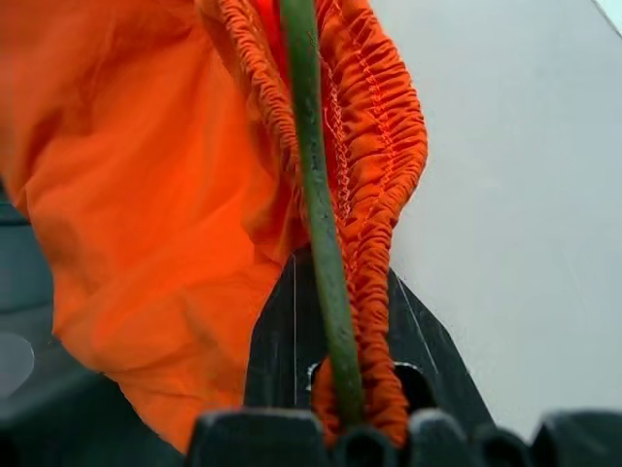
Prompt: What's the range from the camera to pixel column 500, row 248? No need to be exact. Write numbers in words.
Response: ten inches

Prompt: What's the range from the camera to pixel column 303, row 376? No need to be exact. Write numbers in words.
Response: two inches

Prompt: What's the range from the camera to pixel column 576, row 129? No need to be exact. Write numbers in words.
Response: eleven inches

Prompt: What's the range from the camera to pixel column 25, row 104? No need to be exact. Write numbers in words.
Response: seven inches

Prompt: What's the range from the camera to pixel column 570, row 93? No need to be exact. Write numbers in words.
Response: eleven inches

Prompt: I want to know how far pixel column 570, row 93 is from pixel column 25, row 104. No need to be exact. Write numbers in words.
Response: fourteen inches

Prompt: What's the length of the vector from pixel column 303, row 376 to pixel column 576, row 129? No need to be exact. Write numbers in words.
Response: thirteen inches

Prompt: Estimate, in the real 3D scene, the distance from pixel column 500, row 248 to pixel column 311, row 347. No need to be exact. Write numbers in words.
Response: nine inches

